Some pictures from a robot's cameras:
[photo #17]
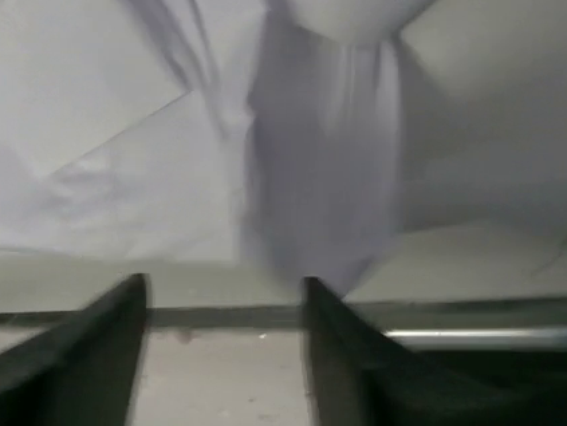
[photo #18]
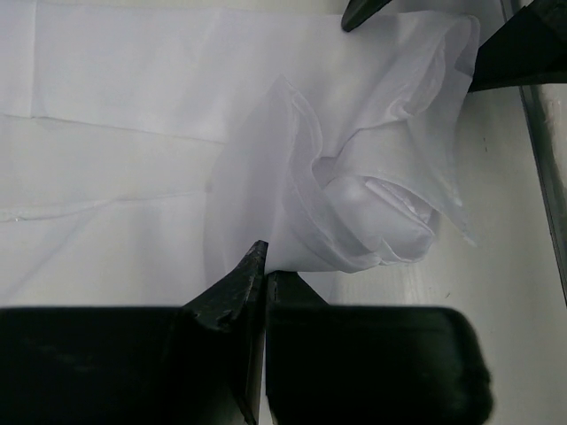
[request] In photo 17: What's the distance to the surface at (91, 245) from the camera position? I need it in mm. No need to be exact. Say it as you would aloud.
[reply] Two hundred fifty-nine millimetres.
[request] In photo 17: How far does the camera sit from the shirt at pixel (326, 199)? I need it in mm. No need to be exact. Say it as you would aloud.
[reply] One hundred eighty-nine millimetres.
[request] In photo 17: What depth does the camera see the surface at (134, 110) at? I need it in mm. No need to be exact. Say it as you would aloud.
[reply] One hundred ninety-eight millimetres.
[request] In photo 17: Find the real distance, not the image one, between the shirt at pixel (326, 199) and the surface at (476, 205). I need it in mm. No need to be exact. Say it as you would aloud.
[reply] Forty-nine millimetres.
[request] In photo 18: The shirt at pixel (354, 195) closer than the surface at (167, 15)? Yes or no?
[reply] Yes.
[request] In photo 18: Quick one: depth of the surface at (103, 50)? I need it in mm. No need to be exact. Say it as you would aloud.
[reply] Two hundred thirty-five millimetres.
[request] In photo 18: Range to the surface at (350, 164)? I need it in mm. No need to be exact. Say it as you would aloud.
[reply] One hundred seventy-two millimetres.
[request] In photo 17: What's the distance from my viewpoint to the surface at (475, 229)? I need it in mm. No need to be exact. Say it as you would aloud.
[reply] One hundred seventy-four millimetres.
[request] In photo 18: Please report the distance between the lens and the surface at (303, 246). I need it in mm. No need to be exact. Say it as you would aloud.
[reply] One hundred nineteen millimetres.
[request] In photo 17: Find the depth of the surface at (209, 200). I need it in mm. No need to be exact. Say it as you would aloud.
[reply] Two hundred ten millimetres.
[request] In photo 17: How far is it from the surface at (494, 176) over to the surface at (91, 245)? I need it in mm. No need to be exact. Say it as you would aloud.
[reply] One hundred eighty-nine millimetres.
